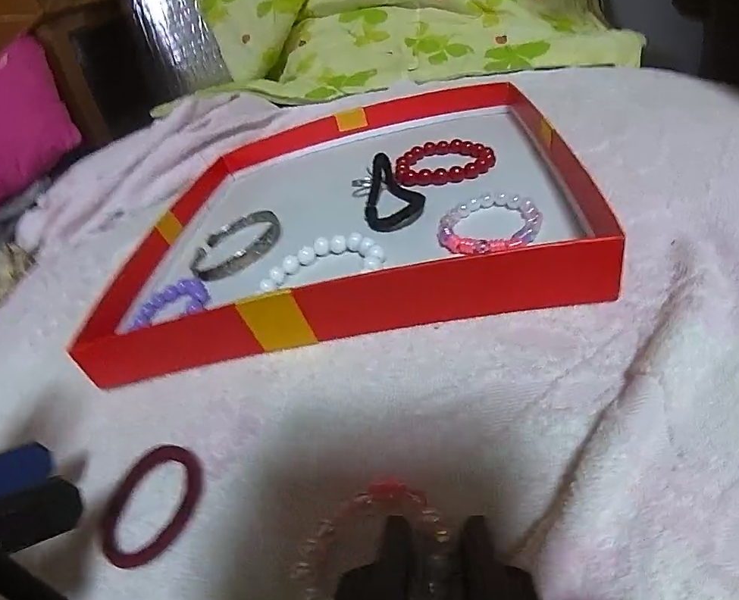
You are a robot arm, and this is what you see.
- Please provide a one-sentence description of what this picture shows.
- A shallow red box with yellow bands holds several bracelets and a black band on a pale, fuzzy blanket, while two further ring-shaped items lie outside it near the dark jaws of a gripper.
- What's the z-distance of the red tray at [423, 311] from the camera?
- ~17.9 cm
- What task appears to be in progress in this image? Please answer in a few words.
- Collecting bracelets into a box.
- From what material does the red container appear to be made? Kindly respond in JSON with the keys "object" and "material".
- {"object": "red container", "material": "cardboard"}
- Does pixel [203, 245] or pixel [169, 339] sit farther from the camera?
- pixel [203, 245]
